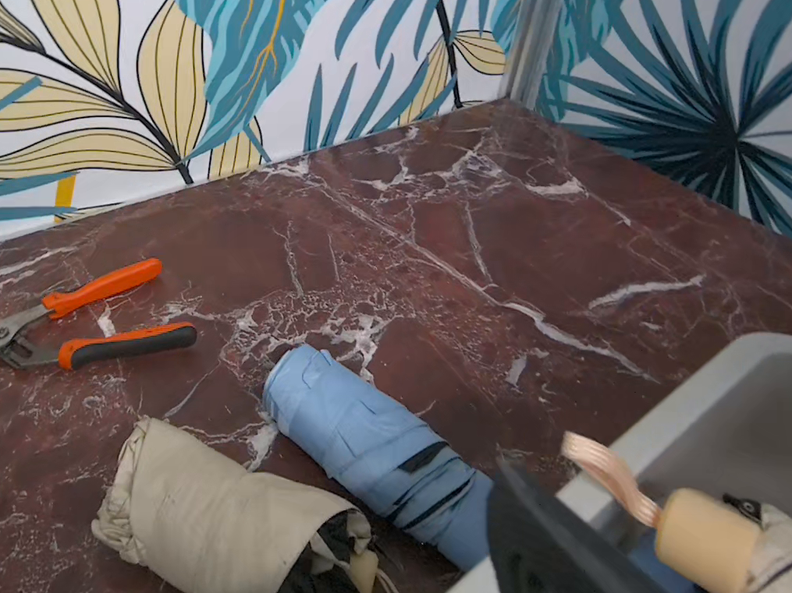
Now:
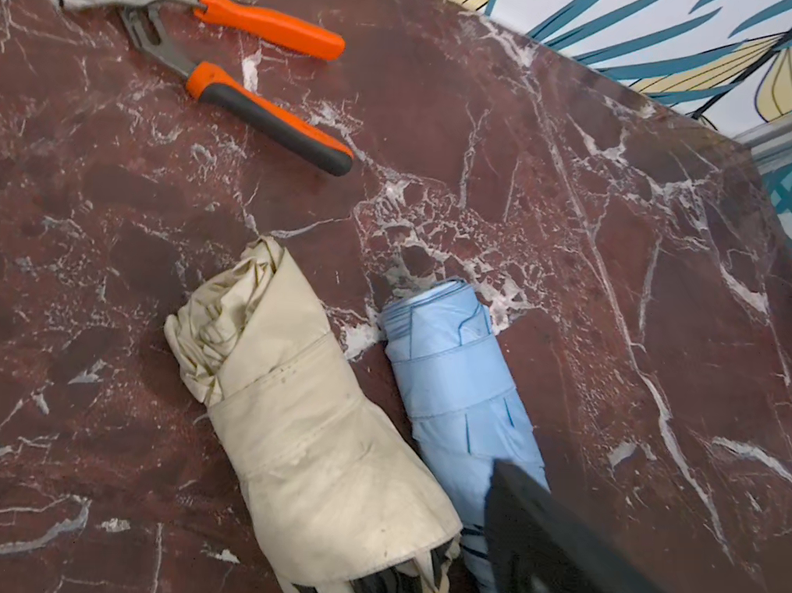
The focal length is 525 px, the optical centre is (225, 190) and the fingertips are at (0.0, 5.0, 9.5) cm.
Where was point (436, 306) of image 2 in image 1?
[280, 375]
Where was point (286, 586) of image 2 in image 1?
out of view
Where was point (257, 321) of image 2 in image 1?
[139, 477]
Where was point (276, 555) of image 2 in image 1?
out of view
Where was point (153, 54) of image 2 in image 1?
[31, 364]
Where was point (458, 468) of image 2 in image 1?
[356, 474]
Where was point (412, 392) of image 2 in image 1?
[308, 447]
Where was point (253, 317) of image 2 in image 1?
[135, 477]
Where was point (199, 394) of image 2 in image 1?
[134, 558]
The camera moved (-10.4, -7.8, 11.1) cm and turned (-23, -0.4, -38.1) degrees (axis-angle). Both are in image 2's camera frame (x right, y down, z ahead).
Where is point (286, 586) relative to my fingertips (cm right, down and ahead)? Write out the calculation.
Match in image 1: out of view, so can't triangulate
Depth by eye ≈ 20.4 cm
Right of the camera ≈ 2.4 cm
Down from the camera ≈ 14.4 cm
Offset = (right, down, depth) - fingertips = (2.4, 14.4, 20.4) - (0.0, 5.0, 9.5) = (2.4, 9.4, 10.9) cm
Would closing now pinch that exact spot? no
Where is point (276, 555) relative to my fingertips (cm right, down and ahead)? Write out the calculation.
Match in image 1: out of view, so can't triangulate
Depth by eye ≈ 20.3 cm
Right of the camera ≈ 2.0 cm
Down from the camera ≈ 13.2 cm
Offset = (right, down, depth) - fingertips = (2.0, 13.2, 20.3) - (0.0, 5.0, 9.5) = (2.0, 8.2, 10.8) cm
Would closing now pinch that exact spot? no
